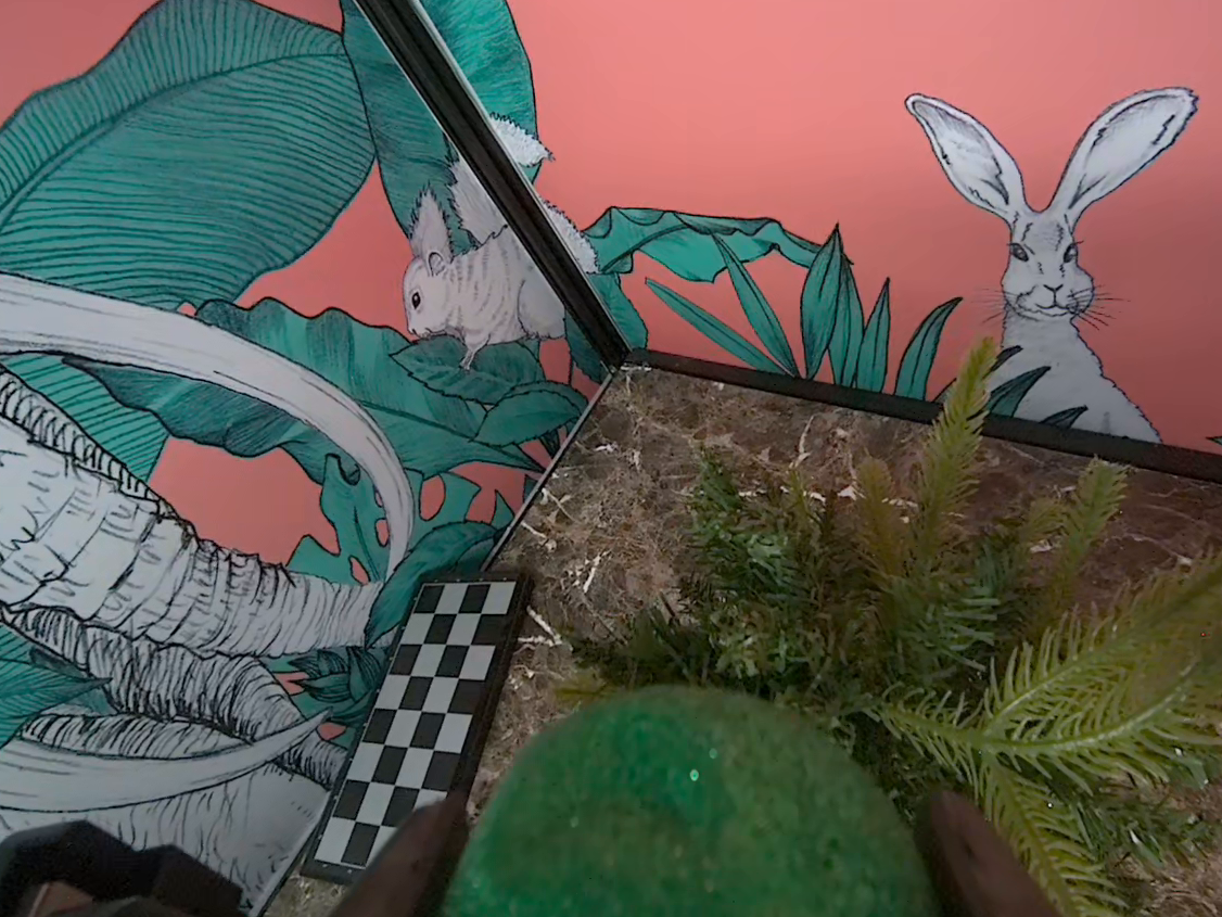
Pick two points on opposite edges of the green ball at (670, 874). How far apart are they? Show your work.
Actual size ≈ 4.9 cm
Opposite edges: (455, 874), (926, 874)
Apparent size = 926 - 455 = 471 px
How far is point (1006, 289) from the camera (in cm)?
57.1
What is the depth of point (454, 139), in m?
0.76
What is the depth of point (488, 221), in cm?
81.6
